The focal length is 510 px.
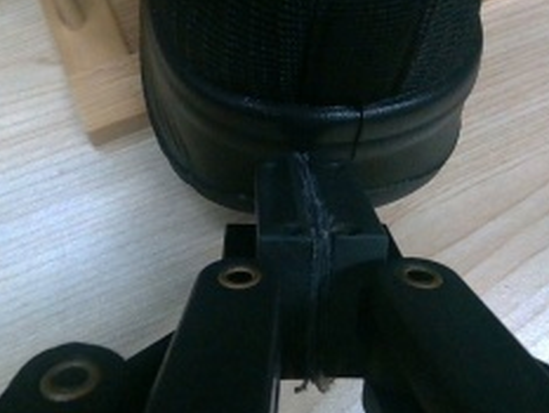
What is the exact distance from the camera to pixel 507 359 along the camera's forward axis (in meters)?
0.061

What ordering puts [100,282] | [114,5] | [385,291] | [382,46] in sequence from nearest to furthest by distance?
1. [385,291]
2. [382,46]
3. [100,282]
4. [114,5]

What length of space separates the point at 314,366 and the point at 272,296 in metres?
0.022

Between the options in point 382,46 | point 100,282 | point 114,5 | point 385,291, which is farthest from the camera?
point 114,5

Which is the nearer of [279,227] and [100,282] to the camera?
[279,227]

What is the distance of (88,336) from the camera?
13.8 cm

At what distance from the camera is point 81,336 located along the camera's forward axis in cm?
13.8

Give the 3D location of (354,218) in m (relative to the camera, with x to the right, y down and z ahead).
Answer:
(0.013, 0.002, 0.084)

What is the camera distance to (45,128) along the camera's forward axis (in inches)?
6.10

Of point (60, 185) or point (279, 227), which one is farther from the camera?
point (60, 185)

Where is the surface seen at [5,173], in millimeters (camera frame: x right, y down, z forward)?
(-81, -10, 150)

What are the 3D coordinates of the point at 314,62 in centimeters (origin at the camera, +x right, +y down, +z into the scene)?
(0.8, -2.8, 9.9)

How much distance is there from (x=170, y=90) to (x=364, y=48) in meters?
0.040

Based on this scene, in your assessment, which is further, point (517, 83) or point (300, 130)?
point (517, 83)

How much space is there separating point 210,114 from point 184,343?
0.046m

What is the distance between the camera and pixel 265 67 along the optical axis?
0.286 feet

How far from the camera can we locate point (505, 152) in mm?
163

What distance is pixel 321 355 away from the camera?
8.6 centimetres

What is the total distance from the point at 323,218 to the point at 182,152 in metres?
0.042

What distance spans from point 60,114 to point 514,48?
6.04 inches

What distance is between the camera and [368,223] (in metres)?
0.084

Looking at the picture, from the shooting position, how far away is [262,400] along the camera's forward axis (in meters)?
0.055

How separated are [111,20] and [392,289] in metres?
0.129
